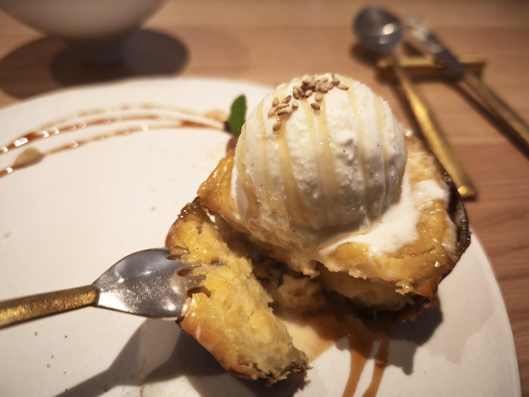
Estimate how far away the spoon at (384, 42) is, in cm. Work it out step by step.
Edge pixels: (356, 13), (476, 196)
True size across the view ≈ 14.5 cm
Apparent size = √((476 − 356)² + (196 − 13)²) = 219 px
Focal length ≈ 350 px
Depth = focal length × true size / apparent size = 350 × 14.5 / 219 = 23.2 cm
